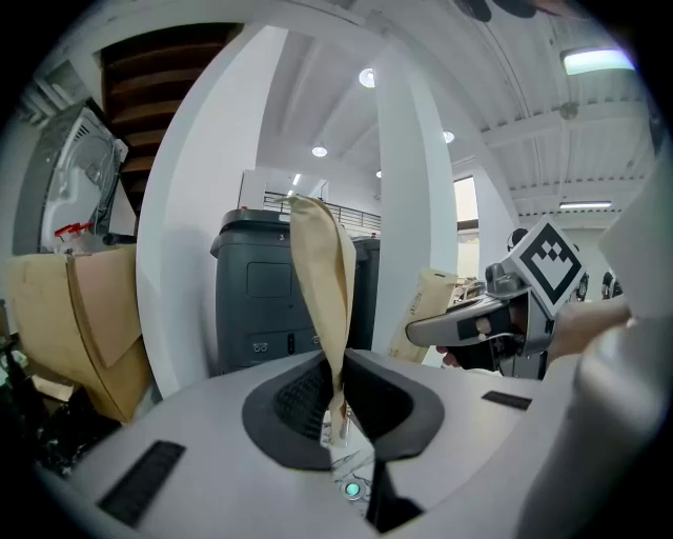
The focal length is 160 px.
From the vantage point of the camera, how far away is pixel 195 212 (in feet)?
1.63

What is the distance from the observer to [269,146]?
411.8cm

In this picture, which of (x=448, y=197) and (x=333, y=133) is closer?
(x=448, y=197)

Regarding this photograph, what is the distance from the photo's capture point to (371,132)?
3.99 metres

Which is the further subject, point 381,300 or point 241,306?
point 381,300

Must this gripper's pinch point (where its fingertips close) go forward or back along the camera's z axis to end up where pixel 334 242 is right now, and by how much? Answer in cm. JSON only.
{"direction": "back", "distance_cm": 2.6}

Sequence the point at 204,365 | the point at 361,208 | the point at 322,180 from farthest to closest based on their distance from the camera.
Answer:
the point at 361,208
the point at 322,180
the point at 204,365

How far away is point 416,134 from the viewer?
0.45 metres

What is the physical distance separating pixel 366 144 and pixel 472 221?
442.7 centimetres

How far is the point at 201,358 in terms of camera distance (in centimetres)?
54.1

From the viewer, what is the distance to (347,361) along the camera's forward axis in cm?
9.0

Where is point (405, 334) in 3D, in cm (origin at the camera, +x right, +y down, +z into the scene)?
(8.0, 7.5, 16.9)

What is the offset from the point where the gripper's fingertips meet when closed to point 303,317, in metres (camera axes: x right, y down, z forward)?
(-0.136, 0.130, 0.485)

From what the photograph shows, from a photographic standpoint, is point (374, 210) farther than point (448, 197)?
Yes

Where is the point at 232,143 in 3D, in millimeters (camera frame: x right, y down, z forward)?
(-715, -876, 807)

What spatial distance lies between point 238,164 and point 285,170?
180.78 inches

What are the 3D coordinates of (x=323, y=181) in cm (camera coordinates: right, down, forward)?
(-49.3, -337.1, 556.0)

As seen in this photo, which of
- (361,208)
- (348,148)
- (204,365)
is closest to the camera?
(204,365)

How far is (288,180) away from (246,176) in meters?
4.43

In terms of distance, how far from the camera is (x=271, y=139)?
3902 mm

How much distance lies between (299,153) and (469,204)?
608.8cm

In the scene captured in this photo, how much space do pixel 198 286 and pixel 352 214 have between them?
20.367ft

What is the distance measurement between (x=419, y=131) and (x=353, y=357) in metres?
0.73

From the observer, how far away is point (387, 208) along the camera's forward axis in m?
0.62

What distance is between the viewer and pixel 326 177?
542.8cm

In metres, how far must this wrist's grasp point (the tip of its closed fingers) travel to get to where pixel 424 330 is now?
0.09

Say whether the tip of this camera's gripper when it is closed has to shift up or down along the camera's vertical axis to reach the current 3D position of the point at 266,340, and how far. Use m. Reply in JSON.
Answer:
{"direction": "down", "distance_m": 0.205}
